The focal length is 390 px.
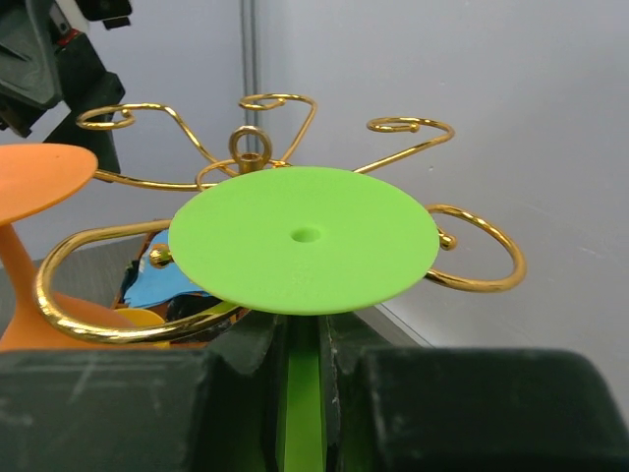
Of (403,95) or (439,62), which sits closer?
(439,62)

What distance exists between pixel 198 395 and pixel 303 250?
0.068 m

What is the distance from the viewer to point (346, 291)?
0.089m

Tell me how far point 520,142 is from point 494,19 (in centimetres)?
12.4

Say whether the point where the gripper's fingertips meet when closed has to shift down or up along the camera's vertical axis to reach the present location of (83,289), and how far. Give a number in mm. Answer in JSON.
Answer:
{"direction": "down", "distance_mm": 62}

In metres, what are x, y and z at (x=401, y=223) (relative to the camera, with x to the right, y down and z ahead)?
(0.027, -0.005, 0.112)

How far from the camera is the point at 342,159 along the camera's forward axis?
0.641 metres

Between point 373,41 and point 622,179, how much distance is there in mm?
343

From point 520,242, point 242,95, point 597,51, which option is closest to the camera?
point 597,51

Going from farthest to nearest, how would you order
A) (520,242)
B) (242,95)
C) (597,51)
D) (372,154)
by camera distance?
(242,95)
(372,154)
(520,242)
(597,51)

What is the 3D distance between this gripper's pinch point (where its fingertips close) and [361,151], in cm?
47.8

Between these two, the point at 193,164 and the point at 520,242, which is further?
the point at 193,164

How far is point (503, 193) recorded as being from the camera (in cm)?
41.3

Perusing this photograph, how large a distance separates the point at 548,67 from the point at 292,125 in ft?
1.561

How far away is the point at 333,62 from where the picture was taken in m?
0.600

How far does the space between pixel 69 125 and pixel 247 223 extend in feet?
0.915

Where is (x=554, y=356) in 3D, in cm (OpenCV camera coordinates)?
(2.2, 1.0, 3.4)

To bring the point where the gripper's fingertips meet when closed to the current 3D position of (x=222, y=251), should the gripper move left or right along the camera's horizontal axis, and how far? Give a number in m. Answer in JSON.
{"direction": "left", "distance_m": 0.020}

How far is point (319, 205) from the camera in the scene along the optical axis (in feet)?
0.394

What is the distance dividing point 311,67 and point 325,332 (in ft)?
2.116

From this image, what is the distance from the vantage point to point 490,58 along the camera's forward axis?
1.280ft

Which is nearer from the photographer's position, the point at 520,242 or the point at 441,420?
the point at 441,420

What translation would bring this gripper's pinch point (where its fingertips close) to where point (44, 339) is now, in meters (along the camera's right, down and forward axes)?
(-0.125, 0.030, 0.034)

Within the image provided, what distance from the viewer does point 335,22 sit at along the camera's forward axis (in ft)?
1.881

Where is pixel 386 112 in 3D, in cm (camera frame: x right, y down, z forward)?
(10.7, -17.6, 53.0)

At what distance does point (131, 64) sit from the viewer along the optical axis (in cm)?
68.7

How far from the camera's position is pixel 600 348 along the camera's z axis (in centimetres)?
36.5
